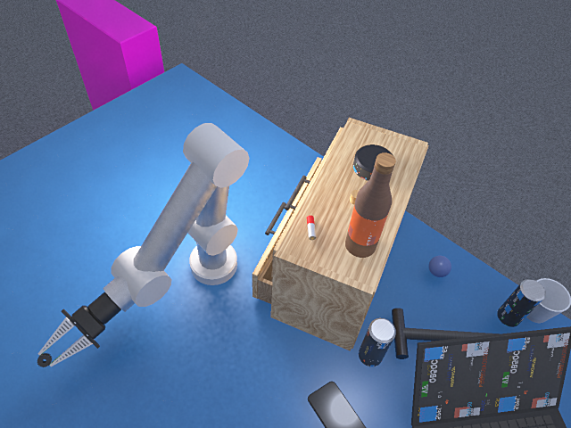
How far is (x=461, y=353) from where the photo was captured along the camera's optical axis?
0.919 metres

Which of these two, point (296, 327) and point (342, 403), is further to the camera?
point (296, 327)

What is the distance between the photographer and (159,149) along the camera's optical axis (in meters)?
1.417

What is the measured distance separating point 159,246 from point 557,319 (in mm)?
920

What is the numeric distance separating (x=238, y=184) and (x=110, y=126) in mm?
453

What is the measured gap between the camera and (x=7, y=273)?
1.144m

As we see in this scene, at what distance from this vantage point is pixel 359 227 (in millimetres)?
849

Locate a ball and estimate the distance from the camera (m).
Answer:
(440,266), 1.157 m

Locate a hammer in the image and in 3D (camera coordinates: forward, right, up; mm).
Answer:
[421, 333], at (1074, 300, -264)

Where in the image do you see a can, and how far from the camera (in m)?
(521,302), 1.042 m

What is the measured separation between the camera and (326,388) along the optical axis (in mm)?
1007

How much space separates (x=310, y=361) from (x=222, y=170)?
0.462 m

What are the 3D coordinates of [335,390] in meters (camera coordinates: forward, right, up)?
(1.004, 0.102, -0.365)

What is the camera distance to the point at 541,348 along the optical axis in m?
0.940

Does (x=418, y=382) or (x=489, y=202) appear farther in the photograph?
(x=489, y=202)

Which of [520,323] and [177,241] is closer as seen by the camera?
[177,241]

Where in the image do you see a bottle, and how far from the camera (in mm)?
(371, 209), 802 mm

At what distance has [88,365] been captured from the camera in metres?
1.021

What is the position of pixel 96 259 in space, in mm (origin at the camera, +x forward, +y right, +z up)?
(1178, -456, -111)

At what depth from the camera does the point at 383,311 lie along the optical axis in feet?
3.708

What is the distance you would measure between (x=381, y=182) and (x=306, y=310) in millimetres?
367
